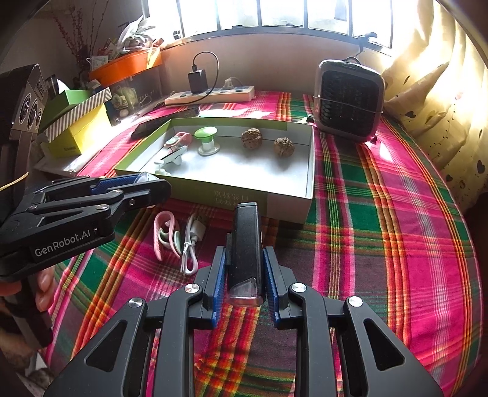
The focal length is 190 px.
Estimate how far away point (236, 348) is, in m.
0.11
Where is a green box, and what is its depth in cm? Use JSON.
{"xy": [231, 177], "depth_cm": 22.4}
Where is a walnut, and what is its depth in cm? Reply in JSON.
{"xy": [251, 138], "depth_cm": 24.1}
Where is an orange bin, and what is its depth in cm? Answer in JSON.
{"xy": [126, 66], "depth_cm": 37.3}
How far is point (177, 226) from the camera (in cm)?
17.6
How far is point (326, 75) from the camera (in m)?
0.22
